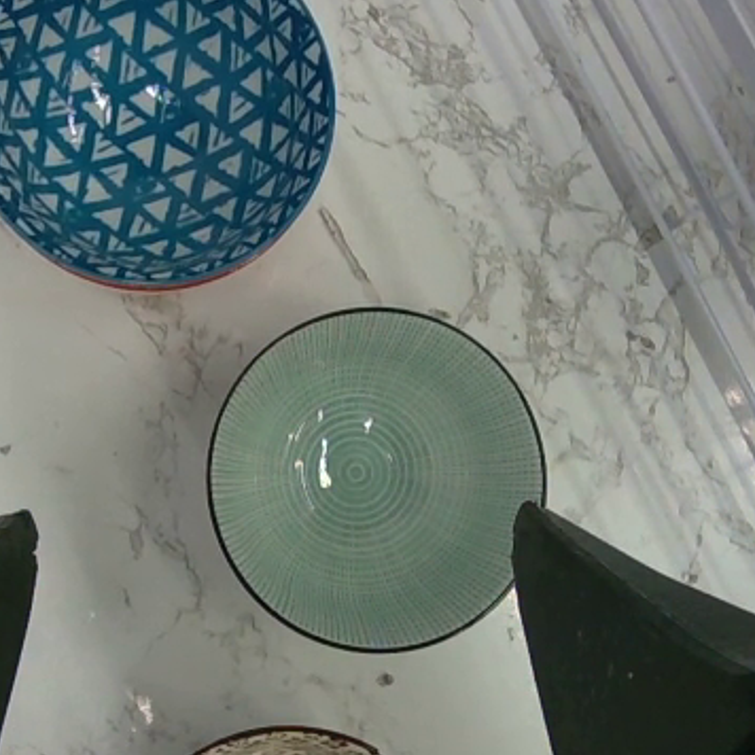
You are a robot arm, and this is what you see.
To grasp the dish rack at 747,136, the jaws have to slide right.
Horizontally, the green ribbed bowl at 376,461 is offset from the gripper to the right.
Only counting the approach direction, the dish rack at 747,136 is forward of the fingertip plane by 25 centimeters.
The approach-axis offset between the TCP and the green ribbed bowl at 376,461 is 11 centimeters.
